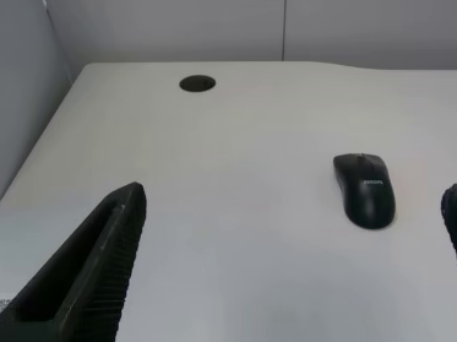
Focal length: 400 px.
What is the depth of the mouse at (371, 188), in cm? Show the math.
Actual size ≈ 5.0 cm
Edge pixels: (343, 196), (390, 184)
Apparent size = √((390 − 343)² + (196 − 184)²) = 49 px
Depth = focal length × actual size ÷ apparent size = 400 × 5.0 ÷ 49 = 40.8 cm
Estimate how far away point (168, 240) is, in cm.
40.1
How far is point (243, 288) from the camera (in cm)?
36.1
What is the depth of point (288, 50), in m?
0.726
